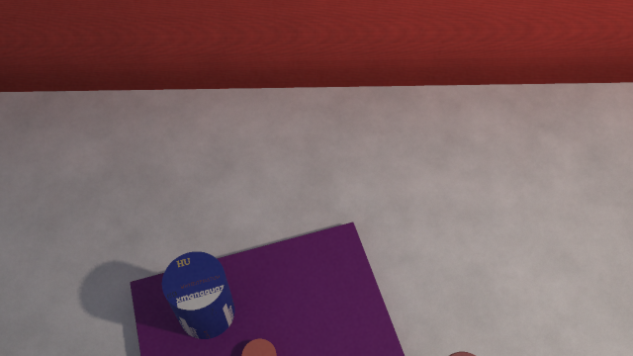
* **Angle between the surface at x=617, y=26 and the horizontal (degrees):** 90
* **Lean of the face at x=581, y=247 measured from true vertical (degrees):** 90
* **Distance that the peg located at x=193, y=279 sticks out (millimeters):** 69
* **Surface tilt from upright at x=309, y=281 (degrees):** 90
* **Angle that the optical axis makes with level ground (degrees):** 57
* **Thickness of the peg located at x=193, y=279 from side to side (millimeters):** 49
